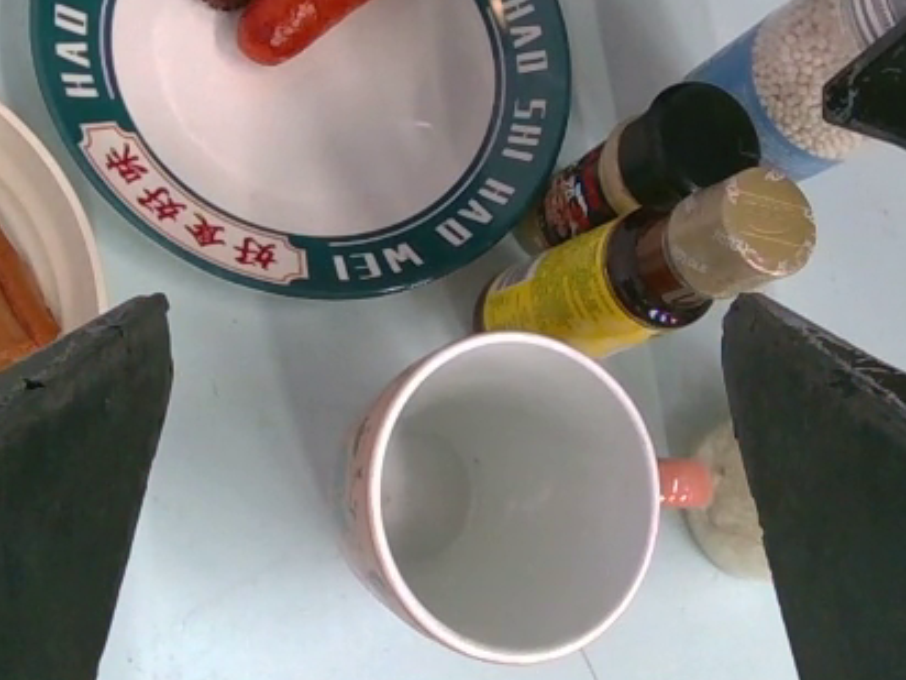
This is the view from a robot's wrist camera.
**Turn the image upside down: which of the pink-handled mug or the dark-capped bottle located at [652, 155] would now appear lower?**
The dark-capped bottle.

**Along the image's horizontal, which way should someone push the pink-handled mug to move it toward the dark-capped bottle located at [652, 155], right or left?**
Right.

**If I exchange the positions of the pink-handled mug and the dark-capped bottle located at [652, 155], which way does the pink-handled mug travel in this photo, left or right?**
Right.

